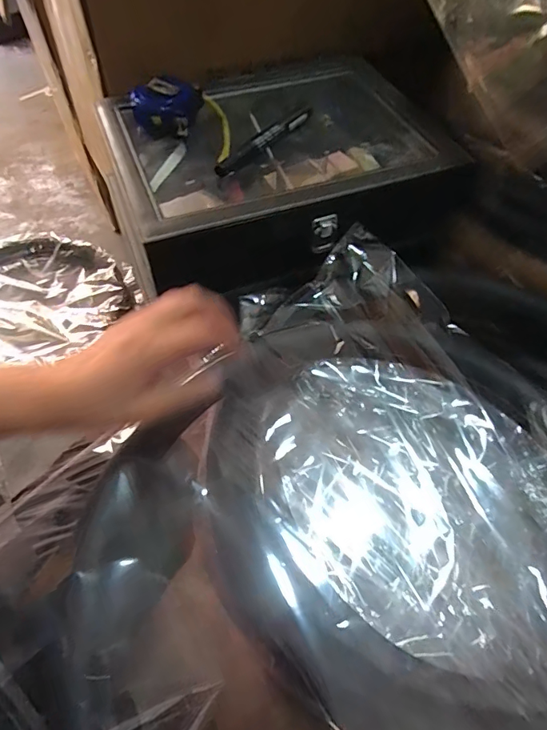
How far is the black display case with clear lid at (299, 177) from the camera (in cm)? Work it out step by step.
Opposite edges: (128, 225), (470, 155)
Actual size ≈ 39.1 cm
Size in the image = √((470 - 128)² + (225 - 155)²) = 349 px
Focal length ≈ 460 px
Depth = focal length · actual size / size in the image = 460 · 39.1 / 349 = 51.5 cm
